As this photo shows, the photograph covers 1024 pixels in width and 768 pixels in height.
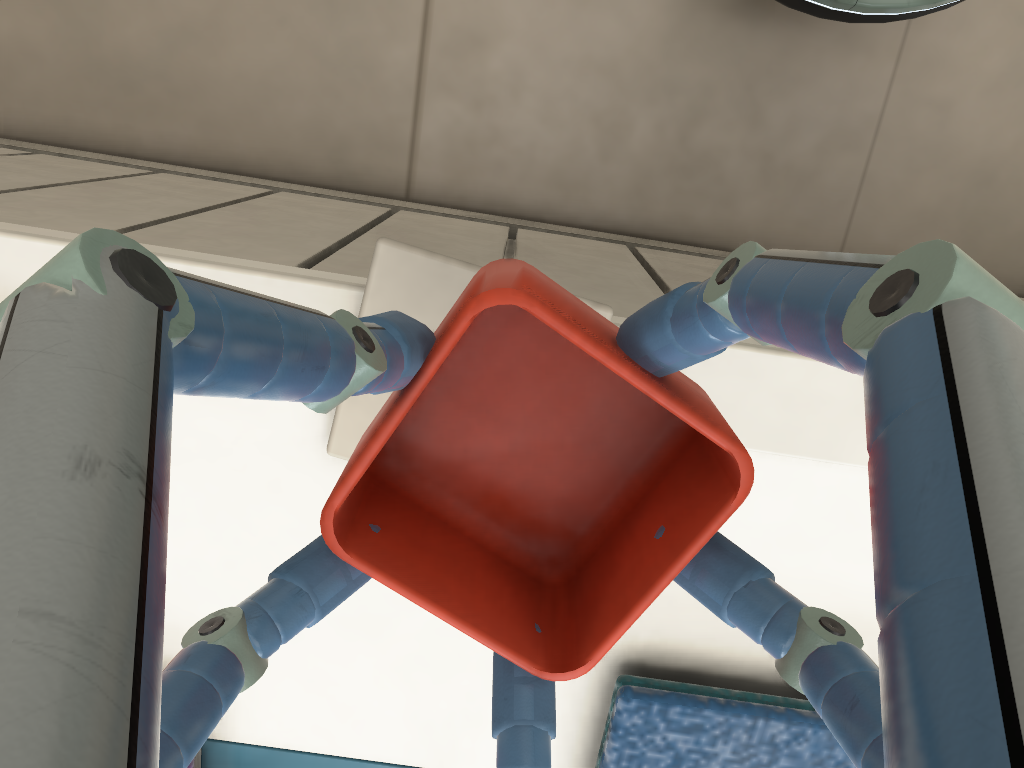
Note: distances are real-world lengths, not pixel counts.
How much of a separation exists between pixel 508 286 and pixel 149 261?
0.245 feet

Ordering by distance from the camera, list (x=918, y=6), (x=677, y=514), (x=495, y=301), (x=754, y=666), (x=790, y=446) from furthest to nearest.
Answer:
(x=918, y=6) > (x=754, y=666) > (x=790, y=446) > (x=677, y=514) > (x=495, y=301)

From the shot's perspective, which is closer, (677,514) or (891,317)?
(891,317)

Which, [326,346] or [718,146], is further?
[718,146]

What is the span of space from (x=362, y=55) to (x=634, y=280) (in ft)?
1.669

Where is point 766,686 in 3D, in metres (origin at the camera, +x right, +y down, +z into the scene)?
(0.108, 0.128, 0.316)

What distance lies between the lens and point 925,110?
0.964 meters

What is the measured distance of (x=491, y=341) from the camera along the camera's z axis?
0.183 metres

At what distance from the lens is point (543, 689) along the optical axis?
17.1 centimetres

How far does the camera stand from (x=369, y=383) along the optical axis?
4.97 inches

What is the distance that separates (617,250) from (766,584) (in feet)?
2.517

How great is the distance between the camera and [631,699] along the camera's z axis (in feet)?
0.961

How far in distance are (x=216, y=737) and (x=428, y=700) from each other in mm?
98

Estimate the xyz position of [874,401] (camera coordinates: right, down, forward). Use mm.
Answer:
(33, 2, 68)

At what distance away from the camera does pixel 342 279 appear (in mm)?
312

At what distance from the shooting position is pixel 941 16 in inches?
36.55

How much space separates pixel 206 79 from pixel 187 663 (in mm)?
1007

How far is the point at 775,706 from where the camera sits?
0.299 metres

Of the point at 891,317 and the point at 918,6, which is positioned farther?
the point at 918,6

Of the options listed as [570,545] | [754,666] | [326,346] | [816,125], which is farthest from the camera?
[816,125]

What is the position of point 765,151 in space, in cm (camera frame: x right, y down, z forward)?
(33.4, -30.7, 98.5)

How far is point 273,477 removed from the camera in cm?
28.9

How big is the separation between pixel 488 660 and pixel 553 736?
150 mm
